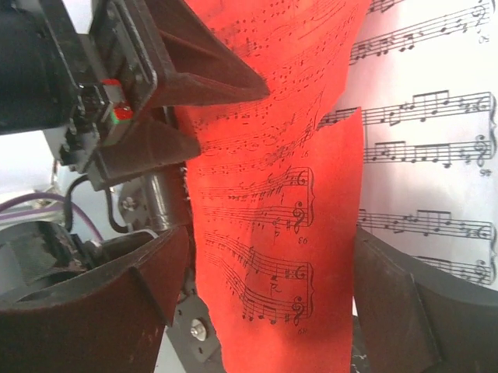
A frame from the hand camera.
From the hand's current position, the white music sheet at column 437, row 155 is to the right.
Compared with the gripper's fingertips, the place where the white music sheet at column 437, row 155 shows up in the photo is higher.
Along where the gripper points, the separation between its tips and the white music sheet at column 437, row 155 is 2.2 cm.
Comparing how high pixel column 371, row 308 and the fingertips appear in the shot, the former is lower.
